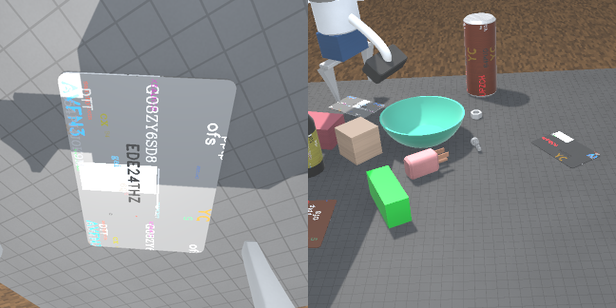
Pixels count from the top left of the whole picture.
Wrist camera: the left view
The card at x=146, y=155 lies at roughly 4.2 inches from the camera.
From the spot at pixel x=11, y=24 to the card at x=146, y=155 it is 2.2 inches.
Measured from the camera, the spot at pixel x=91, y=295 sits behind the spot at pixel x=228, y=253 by 1.3 inches.
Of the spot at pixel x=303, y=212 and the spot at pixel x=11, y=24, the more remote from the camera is the spot at pixel x=303, y=212.
